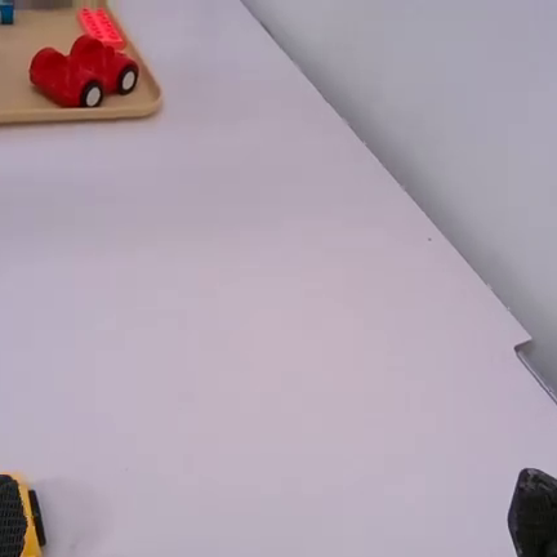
Could you tell me the width of the red car at column 75, row 80?
=> 86 mm
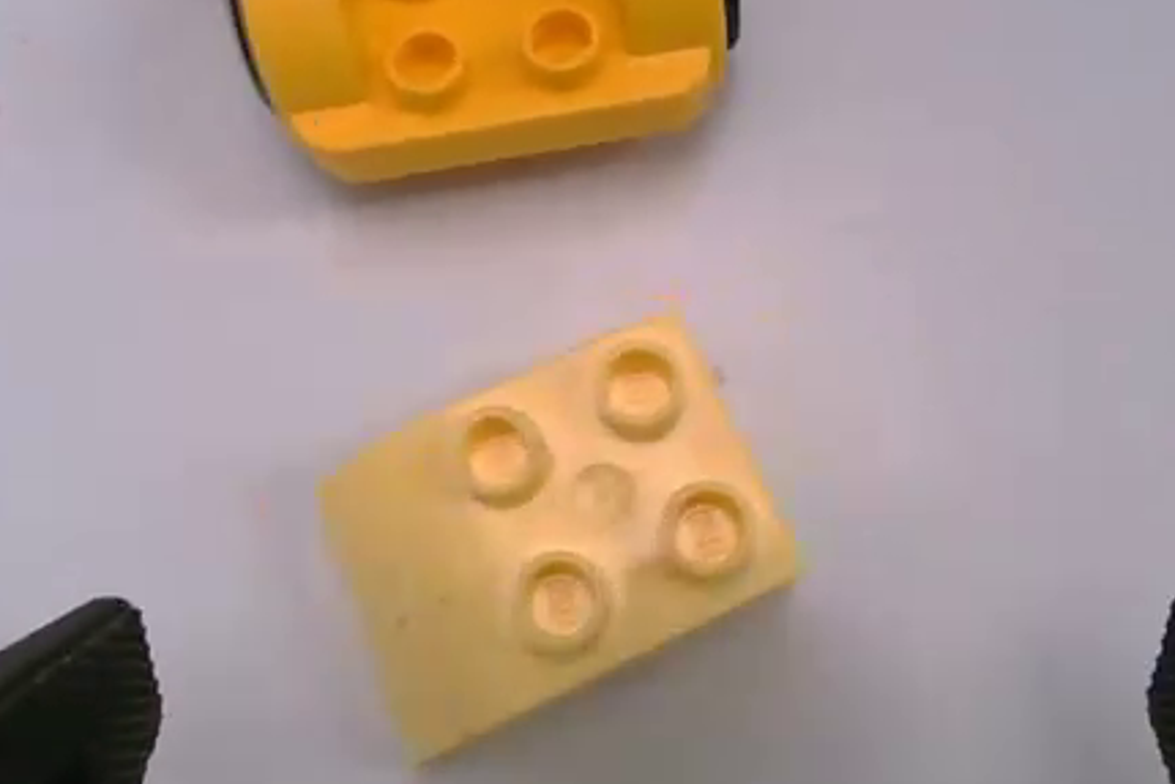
Could you tell me the width of the yellow studded block at column 561, row 523?
=> 31 mm
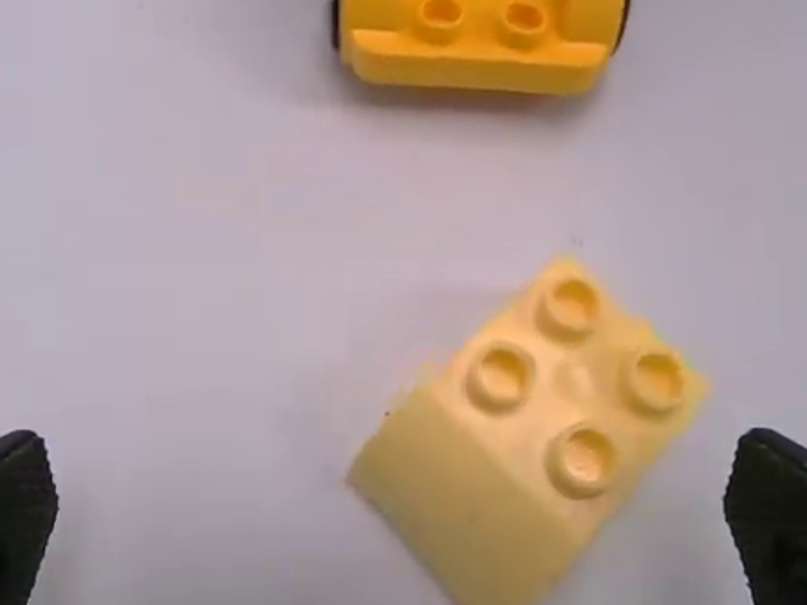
Could you tell me the width of the yellow-orange block at column 499, row 466?
=> 31 mm
